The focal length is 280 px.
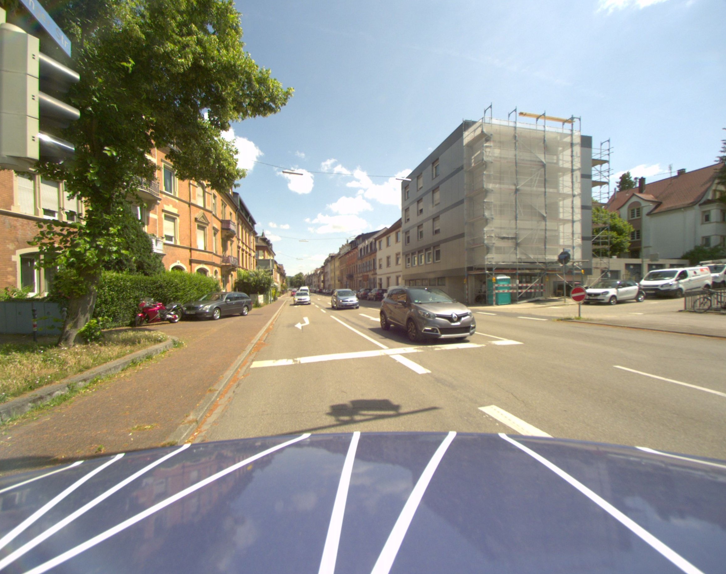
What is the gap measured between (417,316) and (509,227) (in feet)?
58.4

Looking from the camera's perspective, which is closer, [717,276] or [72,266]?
[72,266]

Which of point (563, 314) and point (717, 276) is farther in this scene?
point (717, 276)

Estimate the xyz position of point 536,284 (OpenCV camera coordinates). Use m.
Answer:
(13.00, -0.13, 21.55)

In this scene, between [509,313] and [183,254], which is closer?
[509,313]

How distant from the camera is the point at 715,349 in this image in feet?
22.3

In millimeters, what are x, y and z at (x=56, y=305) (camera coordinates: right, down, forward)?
(-10190, 620, 9157)

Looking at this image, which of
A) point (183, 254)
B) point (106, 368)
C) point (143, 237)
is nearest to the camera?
point (106, 368)

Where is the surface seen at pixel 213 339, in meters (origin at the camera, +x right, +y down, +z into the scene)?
(-4.97, 1.76, 9.28)

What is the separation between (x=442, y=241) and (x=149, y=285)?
22300 mm

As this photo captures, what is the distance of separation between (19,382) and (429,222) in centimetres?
2877

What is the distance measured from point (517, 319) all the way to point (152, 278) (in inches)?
678

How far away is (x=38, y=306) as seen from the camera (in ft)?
30.7

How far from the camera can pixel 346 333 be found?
10.5 m

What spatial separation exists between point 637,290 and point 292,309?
80.8ft

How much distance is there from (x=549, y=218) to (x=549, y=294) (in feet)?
21.2

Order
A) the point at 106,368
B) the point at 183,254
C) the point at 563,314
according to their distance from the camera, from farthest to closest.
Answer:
the point at 183,254 > the point at 563,314 > the point at 106,368

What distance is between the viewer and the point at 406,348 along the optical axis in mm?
7751

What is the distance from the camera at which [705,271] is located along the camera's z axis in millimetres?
20234

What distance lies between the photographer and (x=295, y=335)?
10754mm

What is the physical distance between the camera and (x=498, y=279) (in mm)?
20844

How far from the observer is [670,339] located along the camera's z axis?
808 centimetres

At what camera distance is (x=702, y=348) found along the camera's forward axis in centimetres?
695
